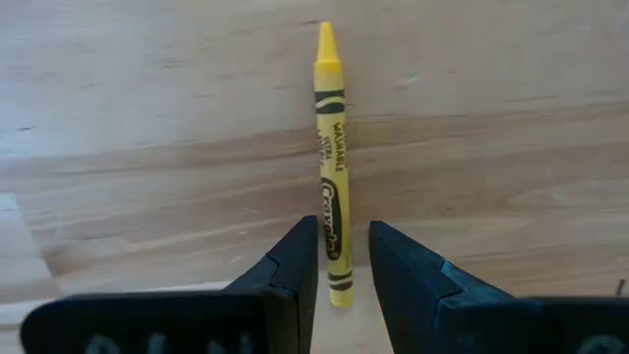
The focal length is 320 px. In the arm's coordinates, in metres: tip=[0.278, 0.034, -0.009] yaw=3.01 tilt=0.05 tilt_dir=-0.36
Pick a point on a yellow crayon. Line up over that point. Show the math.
Yellow crayon: pixel (332, 168)
Spot straight below the gripper: (350, 232)
Error right in the picture ≈ -0.006 m
Error up in the picture ≈ 0.023 m
Picture right, in the arm's axes = (cos(yaw), sin(yaw)) = (cos(3.01), sin(3.01)) = (-0.991, 0.131)
Picture up, in the arm's axes = (-sin(yaw), cos(yaw)) = (-0.131, -0.991)
Move = error right * picture right + error up * picture up = -0.006 * (-0.991, 0.131) + 0.023 * (-0.131, -0.991) = (0.003, -0.024) m
Target = tip + move = (0.278, 0.034) + (0.003, -0.024) = (0.281, 0.010) m
Length of the move = sqrt(0.003^2 + (-0.024)^2) = 0.024 m
Already lined up (within 0.02 m)? 0.024 >= 0.02, so no
